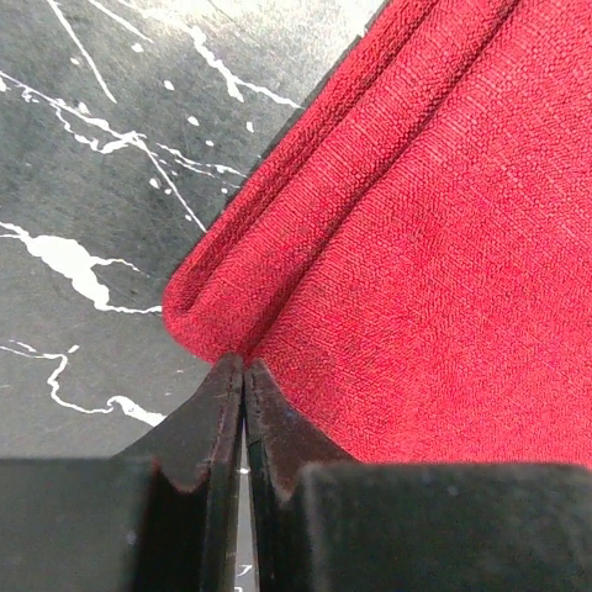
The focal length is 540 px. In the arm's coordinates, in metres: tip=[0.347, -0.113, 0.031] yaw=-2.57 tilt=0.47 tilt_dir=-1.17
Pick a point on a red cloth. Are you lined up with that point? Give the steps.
Red cloth: pixel (487, 262)
Where the gripper would land: (238, 337)
Error right in the image ≈ 0.072 m
Error up in the image ≈ 0.025 m
Image right, in the arm's axes = (cos(yaw), sin(yaw)) = (cos(-2.57), sin(-2.57)) = (-0.841, -0.541)
Image up, in the arm's axes = (-sin(yaw), cos(yaw)) = (0.541, -0.841)
Move = error right × image right + error up × image up = 0.072 × (-0.841, -0.541) + 0.025 × (0.541, -0.841) = (-0.047, -0.060) m
New position = tip + move = (0.347, -0.113) + (-0.047, -0.060) = (0.300, -0.173) m
Distance to move = √((-0.047)² + (-0.060)²) = 0.076 m
Lined up (within 0.02 m)? 0.076 ≥ 0.02, so no
